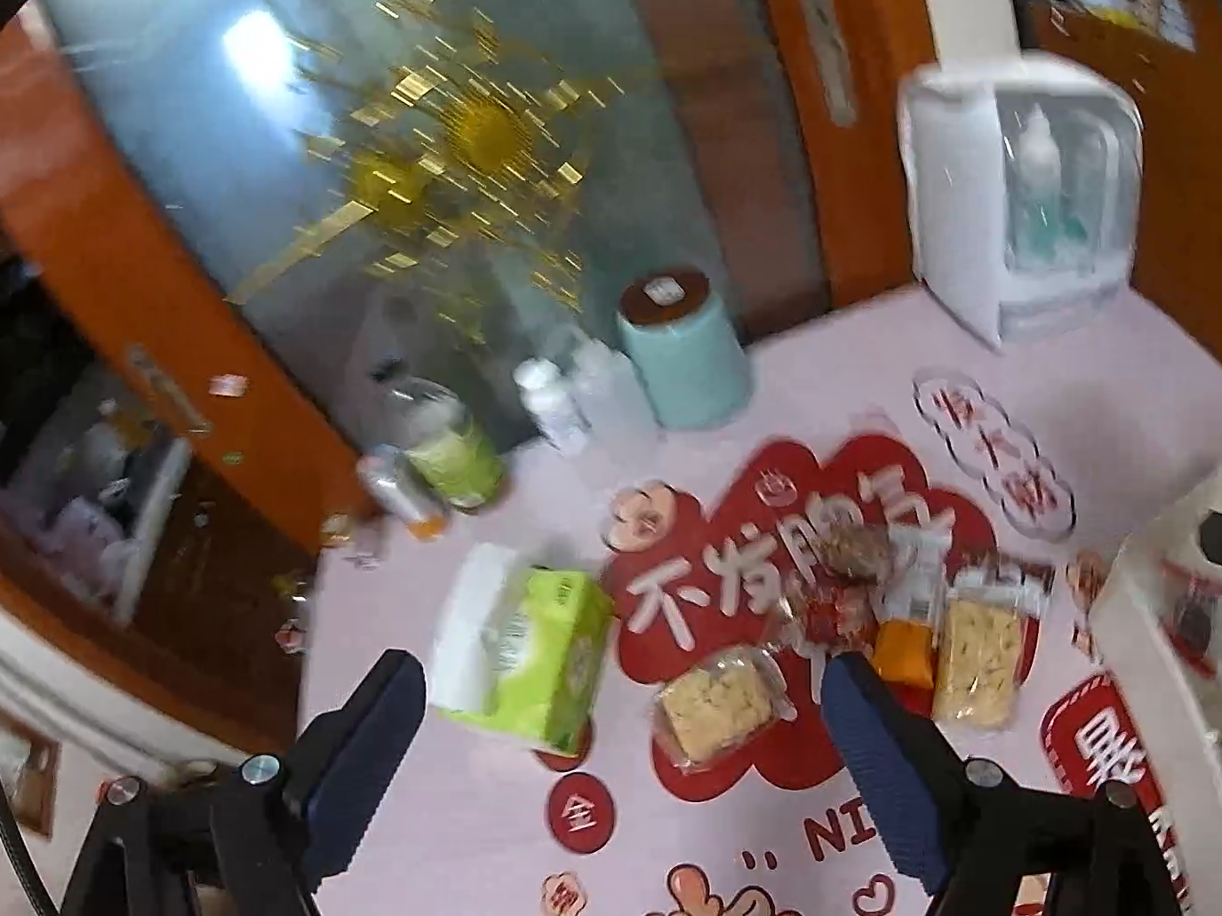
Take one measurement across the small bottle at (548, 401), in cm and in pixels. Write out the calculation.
Actual size ≈ 11.0 cm
Edge pixels: (528, 360), (575, 454)
Apparent size = √((575 - 528)² + (454 - 360)²) = 105 px
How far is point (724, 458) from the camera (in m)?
0.51
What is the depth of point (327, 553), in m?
0.65
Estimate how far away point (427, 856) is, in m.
0.37
